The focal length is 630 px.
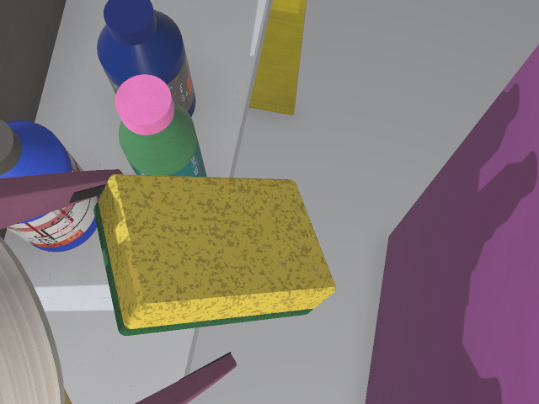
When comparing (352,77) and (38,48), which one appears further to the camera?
(352,77)

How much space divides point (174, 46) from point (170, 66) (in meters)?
0.01

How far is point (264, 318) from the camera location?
0.29 metres

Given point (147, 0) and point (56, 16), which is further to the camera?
point (56, 16)

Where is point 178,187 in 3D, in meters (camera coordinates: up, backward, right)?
(0.006, -0.275, -0.040)

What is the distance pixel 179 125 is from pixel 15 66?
0.533 feet

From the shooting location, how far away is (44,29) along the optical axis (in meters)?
0.49

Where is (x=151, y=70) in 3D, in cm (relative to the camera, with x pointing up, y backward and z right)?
(8.4, -40.3, -7.6)

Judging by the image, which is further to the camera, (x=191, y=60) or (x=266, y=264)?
(x=191, y=60)

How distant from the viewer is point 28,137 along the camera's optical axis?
368 mm

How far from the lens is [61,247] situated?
449 mm

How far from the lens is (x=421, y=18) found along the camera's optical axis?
54.78 inches

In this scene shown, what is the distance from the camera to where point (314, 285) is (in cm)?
28.1

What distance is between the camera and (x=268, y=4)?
0.53m

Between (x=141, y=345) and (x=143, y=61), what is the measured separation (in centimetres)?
19.4

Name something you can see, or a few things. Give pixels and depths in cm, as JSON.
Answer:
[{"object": "bottle", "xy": [144, 49], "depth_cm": 39.3}]

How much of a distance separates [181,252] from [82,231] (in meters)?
0.21

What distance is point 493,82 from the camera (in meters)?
1.35
